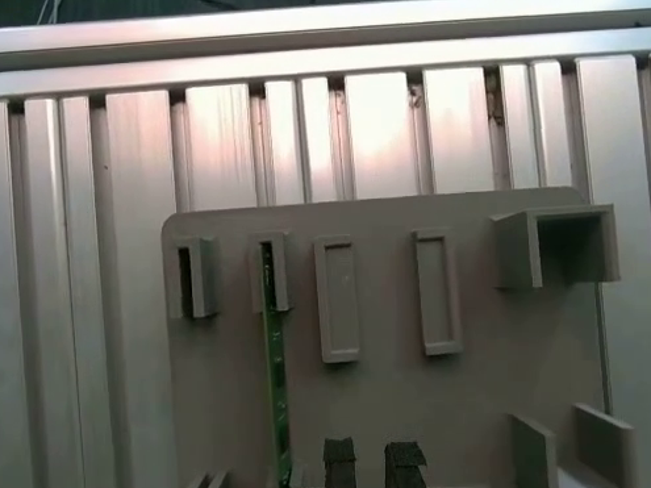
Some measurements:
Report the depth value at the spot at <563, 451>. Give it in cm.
24.3 centimeters
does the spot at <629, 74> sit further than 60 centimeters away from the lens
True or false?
False
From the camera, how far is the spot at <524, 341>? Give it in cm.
24.9 centimeters
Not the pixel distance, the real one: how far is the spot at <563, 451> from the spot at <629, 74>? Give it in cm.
19.3 centimeters
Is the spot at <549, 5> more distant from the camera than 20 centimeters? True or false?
True
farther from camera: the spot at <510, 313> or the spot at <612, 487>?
The spot at <510, 313>
